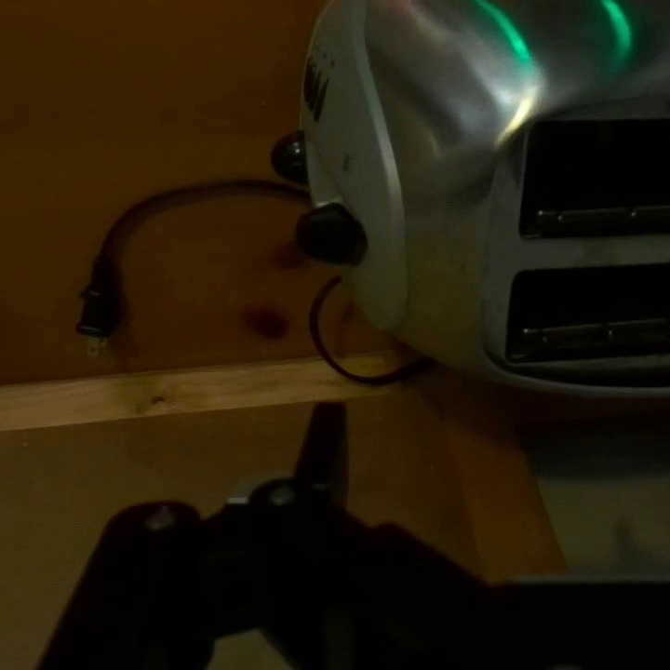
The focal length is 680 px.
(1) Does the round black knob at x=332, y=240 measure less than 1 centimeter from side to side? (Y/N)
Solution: N.
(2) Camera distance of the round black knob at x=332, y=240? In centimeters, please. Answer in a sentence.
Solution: In camera coordinates, the round black knob at x=332, y=240 has a depth of 24.3 centimeters.
